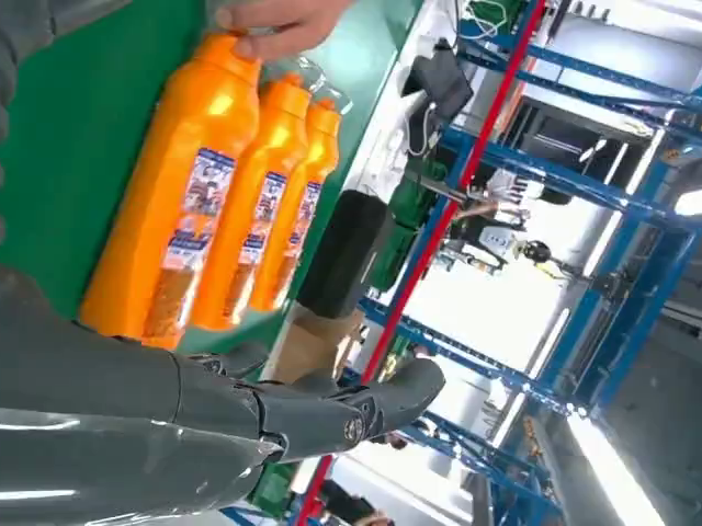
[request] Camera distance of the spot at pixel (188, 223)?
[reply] 15.1in
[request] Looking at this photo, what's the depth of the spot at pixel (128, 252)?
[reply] 14.3in
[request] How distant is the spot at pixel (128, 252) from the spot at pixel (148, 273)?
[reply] 0.9in
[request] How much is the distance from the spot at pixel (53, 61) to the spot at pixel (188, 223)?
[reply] 5.8in
